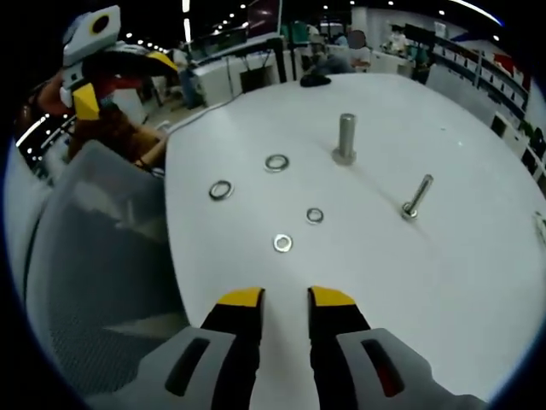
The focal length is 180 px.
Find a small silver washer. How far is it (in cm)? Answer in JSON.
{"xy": [274, 158], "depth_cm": 24.7}
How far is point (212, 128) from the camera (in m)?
0.348
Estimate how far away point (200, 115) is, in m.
0.422
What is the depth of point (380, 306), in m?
0.118
